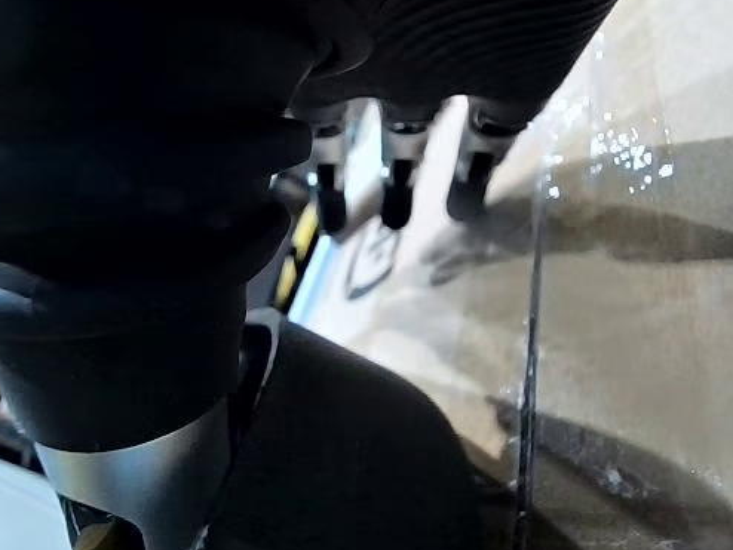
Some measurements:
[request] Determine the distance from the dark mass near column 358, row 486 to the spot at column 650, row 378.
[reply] about 7.0 centimeters
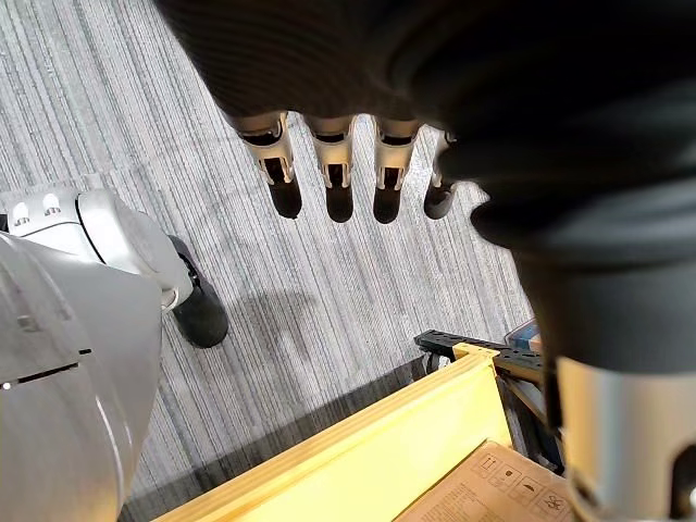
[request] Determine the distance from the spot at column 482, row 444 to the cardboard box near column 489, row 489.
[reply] about 8.8 centimeters
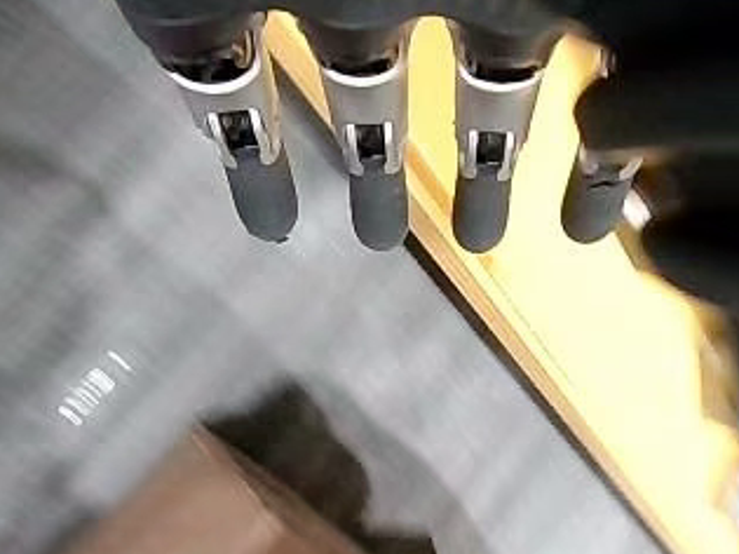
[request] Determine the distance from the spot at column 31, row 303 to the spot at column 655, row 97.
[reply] about 57.5 centimeters
